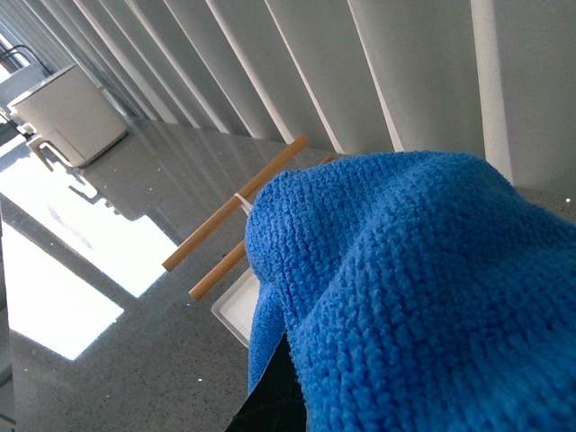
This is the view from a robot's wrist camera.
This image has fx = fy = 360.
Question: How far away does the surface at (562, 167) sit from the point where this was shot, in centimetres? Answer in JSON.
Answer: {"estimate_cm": 42.4}

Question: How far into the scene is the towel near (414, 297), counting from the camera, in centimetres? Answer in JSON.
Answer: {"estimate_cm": 5.9}

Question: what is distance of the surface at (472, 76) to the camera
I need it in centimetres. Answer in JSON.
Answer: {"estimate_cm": 42.0}

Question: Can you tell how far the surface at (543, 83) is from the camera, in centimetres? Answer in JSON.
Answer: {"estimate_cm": 35.7}

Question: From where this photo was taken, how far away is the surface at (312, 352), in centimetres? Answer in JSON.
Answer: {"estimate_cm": 6.3}

